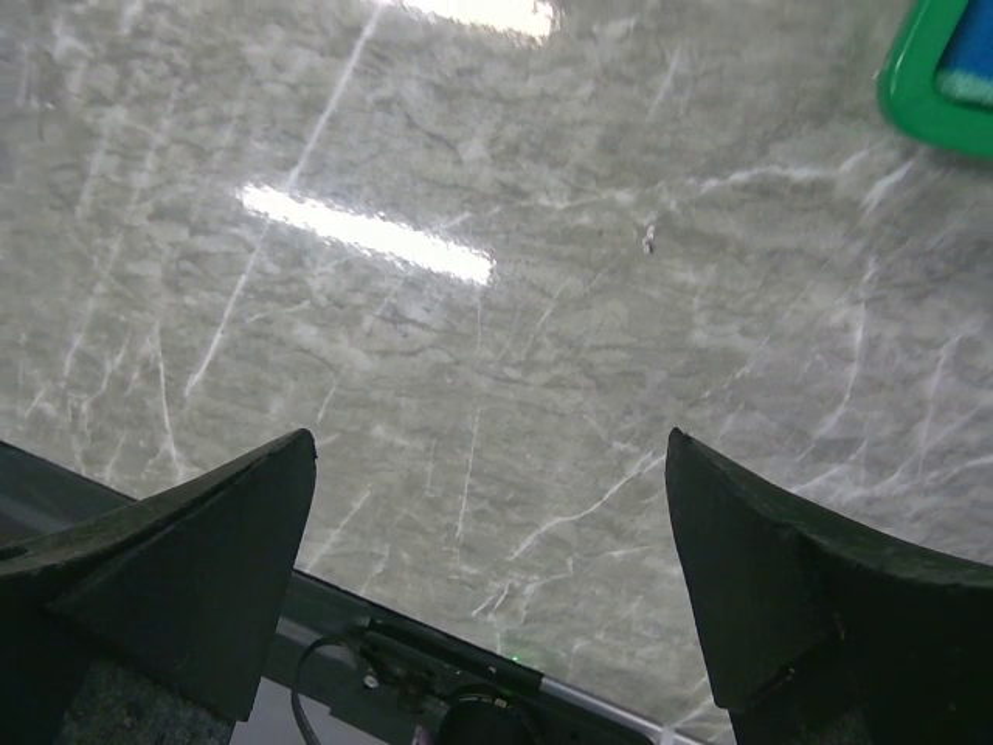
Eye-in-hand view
How far is the towel at (967, 62) laterally from where the fingertips are?
Right by 0.136 m.

The towel at (967, 62) is how far from the camera?
0.172 m.

